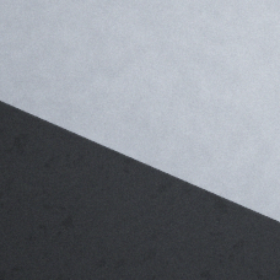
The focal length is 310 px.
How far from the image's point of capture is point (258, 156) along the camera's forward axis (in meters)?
0.922

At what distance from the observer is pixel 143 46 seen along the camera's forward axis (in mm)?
879

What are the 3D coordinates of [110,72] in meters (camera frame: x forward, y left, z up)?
(0.860, 0.085, 0.192)

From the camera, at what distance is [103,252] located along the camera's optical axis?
153mm

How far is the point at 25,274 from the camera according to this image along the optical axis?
146mm

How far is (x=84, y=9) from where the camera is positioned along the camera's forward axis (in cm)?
85.7

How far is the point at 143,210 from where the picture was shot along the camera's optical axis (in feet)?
0.516

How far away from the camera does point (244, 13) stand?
94.1cm

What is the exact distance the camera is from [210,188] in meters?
0.891

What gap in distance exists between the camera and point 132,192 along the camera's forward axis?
15.7 centimetres
